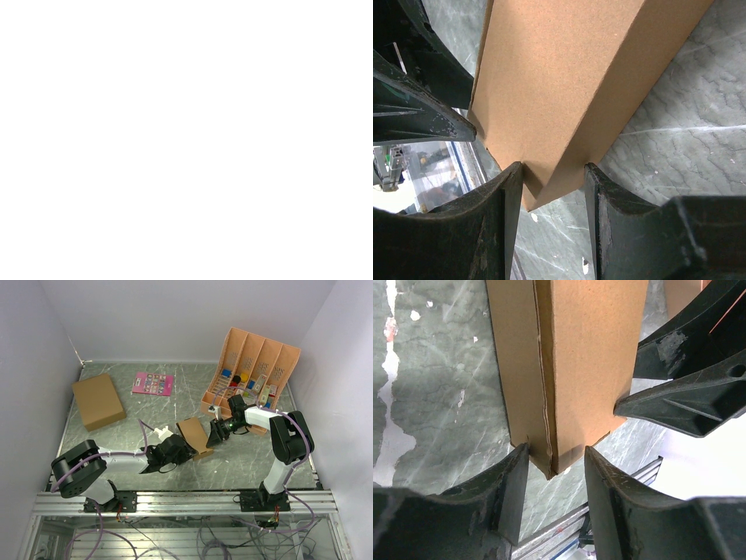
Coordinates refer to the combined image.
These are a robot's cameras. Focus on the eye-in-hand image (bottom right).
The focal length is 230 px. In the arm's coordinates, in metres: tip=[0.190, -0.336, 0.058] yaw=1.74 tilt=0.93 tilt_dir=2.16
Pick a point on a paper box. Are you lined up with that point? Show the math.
Paper box: pixel (594, 367)
Spot straight below the gripper: (560, 450)
Gap right in the image ≈ 0.021 m
Gap up in the image ≈ 0.051 m
Image right, in the arm's axes = (cos(yaw), sin(yaw)) = (cos(1.74), sin(1.74)) = (-0.168, 0.986)
Image up, in the arm's axes = (-sin(yaw), cos(yaw)) = (-0.986, -0.168)
Move = gap right × image right + gap up × image up = 0.021 × (-0.168, 0.986) + 0.051 × (-0.986, -0.168) = (-0.054, 0.012) m
Goal = tip + move = (0.190, -0.336) + (-0.054, 0.012) = (0.136, -0.324) m
Distance to move = √((-0.054)² + 0.012²) = 0.055 m
Lined up (within 0.02 m)? 0.055 ≥ 0.02, so no
